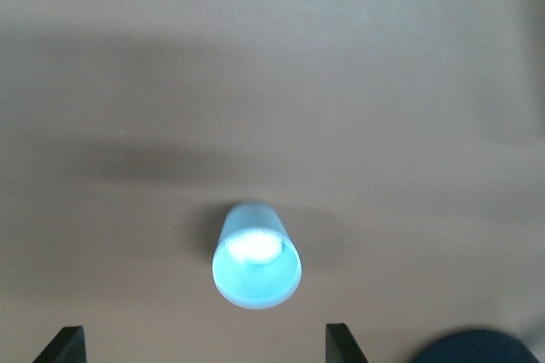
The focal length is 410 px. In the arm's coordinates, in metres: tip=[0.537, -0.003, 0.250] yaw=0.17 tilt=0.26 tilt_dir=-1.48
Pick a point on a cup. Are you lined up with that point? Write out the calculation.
Cup: pixel (257, 254)
Spot straight below the gripper: (224, 150)
Gap right in the picture ≈ 0.031 m
Gap up in the picture ≈ -0.100 m
Picture right, in the arm's axes = (cos(yaw), sin(yaw)) = (cos(0.17), sin(0.17)) = (0.986, 0.169)
Picture up, in the arm's axes = (-sin(yaw), cos(yaw)) = (-0.169, 0.986)
Move = gap right × picture right + gap up × picture up = 0.031 × (0.986, 0.169) + (-0.100) × (-0.169, 0.986) = (0.047, -0.093) m
Target = tip + move = (0.537, -0.003) + (0.047, -0.093) = (0.584, -0.096) m
Distance to move = √(0.047² + (-0.093)²) = 0.104 m
Lined up (within 0.02 m)? 0.104 ≥ 0.02, so no
